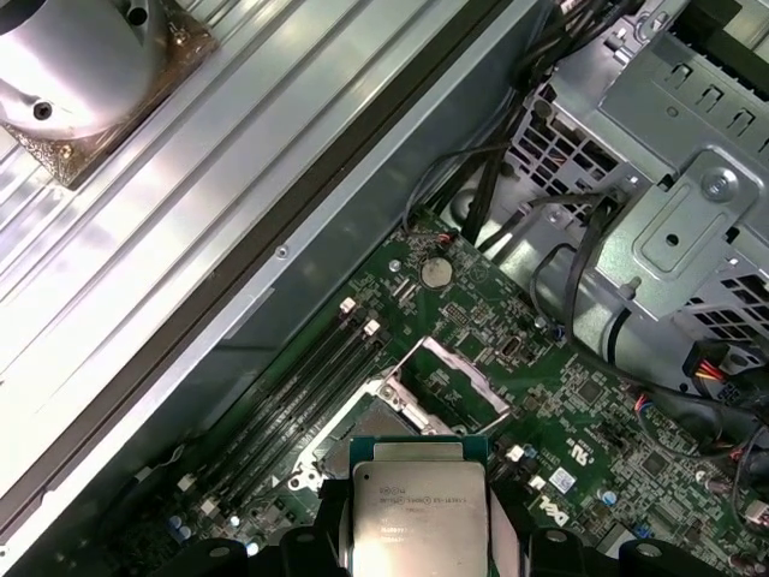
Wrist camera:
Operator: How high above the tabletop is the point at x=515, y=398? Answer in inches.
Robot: Approx. 0.6 inches
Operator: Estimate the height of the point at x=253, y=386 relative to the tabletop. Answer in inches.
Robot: Approx. 0.8 inches
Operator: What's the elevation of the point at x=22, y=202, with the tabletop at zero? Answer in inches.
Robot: Approx. 0.0 inches
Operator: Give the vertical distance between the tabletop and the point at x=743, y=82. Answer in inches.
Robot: Approx. 3.7 inches
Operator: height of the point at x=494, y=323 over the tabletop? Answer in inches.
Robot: Approx. 0.7 inches
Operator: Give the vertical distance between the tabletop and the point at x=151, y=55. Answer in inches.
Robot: Approx. 1.0 inches
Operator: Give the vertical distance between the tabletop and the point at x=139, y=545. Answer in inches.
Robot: Approx. 0.8 inches
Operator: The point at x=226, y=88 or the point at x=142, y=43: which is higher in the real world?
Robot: The point at x=142, y=43
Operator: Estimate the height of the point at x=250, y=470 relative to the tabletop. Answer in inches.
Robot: Approx. 0.8 inches
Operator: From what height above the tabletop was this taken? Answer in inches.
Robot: Approx. 12.9 inches
